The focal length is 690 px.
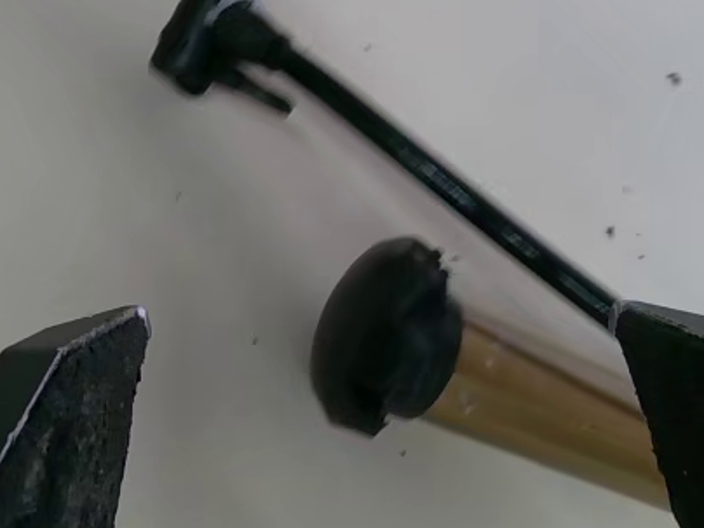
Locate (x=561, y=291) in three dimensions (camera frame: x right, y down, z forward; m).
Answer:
(0.055, 0.007, 0.179)

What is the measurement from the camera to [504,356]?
0.530 feet

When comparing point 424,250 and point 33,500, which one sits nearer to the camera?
point 33,500

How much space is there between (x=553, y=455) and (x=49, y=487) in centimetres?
13.4

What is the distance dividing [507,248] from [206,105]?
0.094 m

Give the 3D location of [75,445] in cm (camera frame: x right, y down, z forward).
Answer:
(-3.0, 2.0, 7.3)

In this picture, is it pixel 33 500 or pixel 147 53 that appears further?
pixel 147 53

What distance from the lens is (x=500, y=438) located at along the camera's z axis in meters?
0.167

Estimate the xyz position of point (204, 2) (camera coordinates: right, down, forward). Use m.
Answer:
(-0.038, -0.067, 0.173)

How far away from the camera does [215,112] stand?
19.6cm

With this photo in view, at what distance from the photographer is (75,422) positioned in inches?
2.87

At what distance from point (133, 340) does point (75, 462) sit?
0.081 feet

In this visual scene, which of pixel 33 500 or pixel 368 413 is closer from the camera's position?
pixel 33 500

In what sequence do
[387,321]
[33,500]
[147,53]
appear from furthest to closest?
[147,53] → [387,321] → [33,500]

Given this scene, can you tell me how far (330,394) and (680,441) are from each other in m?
0.082

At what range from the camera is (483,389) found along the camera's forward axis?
0.159 m

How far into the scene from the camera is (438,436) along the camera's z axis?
0.181 metres

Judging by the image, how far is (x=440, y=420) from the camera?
6.38 inches

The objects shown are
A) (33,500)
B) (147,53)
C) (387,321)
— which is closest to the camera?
(33,500)

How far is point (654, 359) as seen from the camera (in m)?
0.092

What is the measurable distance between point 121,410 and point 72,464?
0.057ft

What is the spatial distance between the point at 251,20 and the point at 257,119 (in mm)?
32

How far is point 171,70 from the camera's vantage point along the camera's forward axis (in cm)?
17.5
